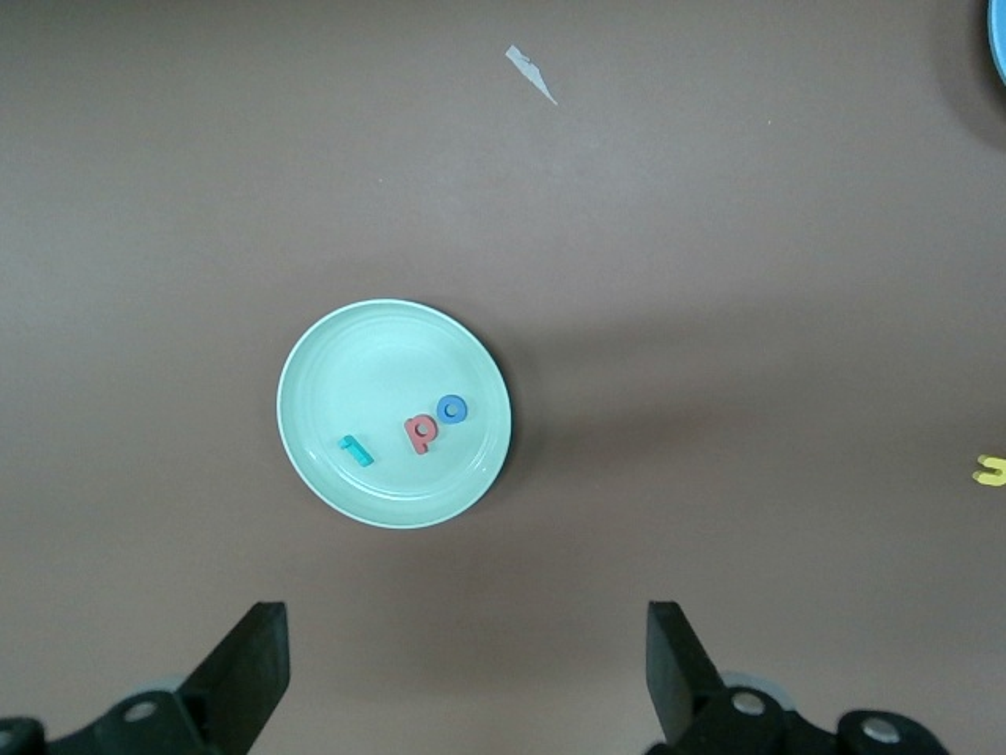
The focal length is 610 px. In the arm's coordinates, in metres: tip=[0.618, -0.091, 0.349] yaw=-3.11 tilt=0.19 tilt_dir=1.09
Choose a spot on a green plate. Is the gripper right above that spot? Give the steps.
Green plate: at (338, 370)
Going straight down, the gripper lands at: (535, 350)
Error right in the image ≈ -0.169 m
Error up in the image ≈ -0.017 m
Image right, in the arm's axes = (cos(yaw), sin(yaw)) = (cos(-3.11), sin(-3.11)) = (-1.000, -0.032)
Image up, in the arm's axes = (-sin(yaw), cos(yaw)) = (0.032, -1.000)
Move = error right · image right + error up · image up = -0.169 · (-1.000, -0.032) + (-0.017) · (0.032, -1.000) = (0.168, 0.022) m
Target = tip + move = (0.618, -0.091) + (0.168, 0.022) = (0.786, -0.069) m
Distance to move = √(0.168² + 0.022²) = 0.169 m
Lined up (within 0.02 m)? 0.169 ≥ 0.02, so no
